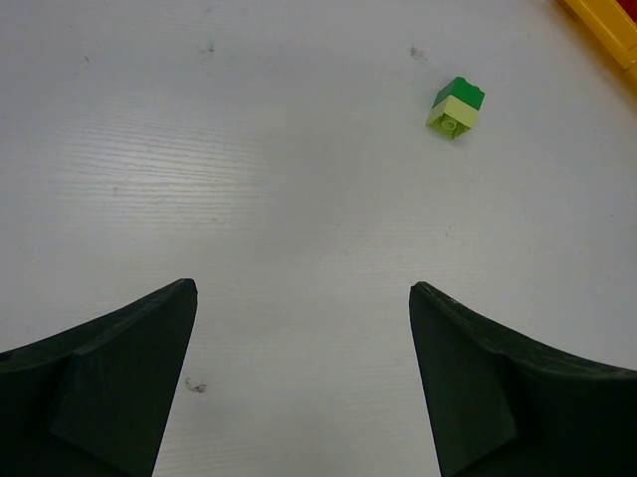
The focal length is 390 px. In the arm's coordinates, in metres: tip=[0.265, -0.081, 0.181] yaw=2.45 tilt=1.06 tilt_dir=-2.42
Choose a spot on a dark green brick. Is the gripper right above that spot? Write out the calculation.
Dark green brick: at (461, 88)
Going straight down, the gripper lands at: (251, 296)
Offset right in the picture ≈ 0.174 m
Offset up in the picture ≈ 0.184 m
Picture right, in the arm's axes = (cos(yaw), sin(yaw)) = (cos(2.45), sin(2.45)) = (-0.770, 0.638)
Picture up, in the arm's axes = (-sin(yaw), cos(yaw)) = (-0.638, -0.770)
Move = offset right × picture right + offset up × picture up = 0.174 × (-0.770, 0.638) + 0.184 × (-0.638, -0.770) = (-0.251, -0.031) m
Goal = tip + move = (0.265, -0.081) + (-0.251, -0.031) = (0.014, -0.112) m
Length of the move = √((-0.251)² + (-0.031)²) = 0.253 m
Lined up (within 0.02 m)? 0.253 ≥ 0.02, so no
